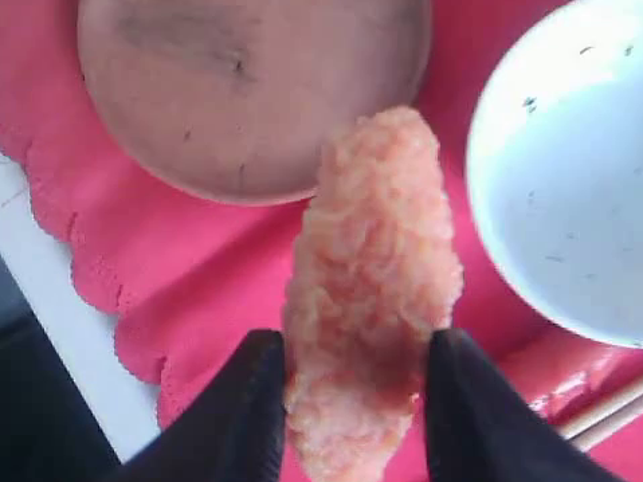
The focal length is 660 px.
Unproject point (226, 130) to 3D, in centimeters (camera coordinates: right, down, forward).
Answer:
(-4.2, -4.9, 29.2)

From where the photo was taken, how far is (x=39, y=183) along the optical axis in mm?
301

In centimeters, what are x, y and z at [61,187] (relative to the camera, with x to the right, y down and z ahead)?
(-11.5, -2.4, 30.1)

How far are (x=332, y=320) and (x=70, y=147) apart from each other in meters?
0.232

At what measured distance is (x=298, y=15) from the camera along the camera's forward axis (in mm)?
288

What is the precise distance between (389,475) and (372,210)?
0.225 meters

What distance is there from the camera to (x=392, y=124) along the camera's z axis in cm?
10.7

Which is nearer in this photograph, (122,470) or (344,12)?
(122,470)

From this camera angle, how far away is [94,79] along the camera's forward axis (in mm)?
292

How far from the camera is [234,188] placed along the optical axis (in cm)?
28.8

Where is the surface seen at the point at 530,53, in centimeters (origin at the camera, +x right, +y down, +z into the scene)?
(7.9, -7.1, 24.2)

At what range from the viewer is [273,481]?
0.343ft

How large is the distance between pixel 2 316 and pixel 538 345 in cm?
32.0

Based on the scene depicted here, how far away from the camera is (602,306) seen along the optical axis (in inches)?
9.96

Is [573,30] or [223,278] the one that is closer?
[573,30]

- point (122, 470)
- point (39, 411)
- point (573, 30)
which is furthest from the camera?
point (39, 411)

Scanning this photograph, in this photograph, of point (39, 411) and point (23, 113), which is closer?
point (23, 113)

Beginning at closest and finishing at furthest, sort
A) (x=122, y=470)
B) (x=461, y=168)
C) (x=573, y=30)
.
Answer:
(x=122, y=470)
(x=573, y=30)
(x=461, y=168)

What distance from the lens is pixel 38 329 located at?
0.316 metres

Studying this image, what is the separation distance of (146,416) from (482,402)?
0.246m

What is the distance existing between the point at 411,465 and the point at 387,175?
0.738 ft

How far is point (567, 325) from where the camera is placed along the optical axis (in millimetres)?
238

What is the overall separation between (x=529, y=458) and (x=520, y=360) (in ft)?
0.682
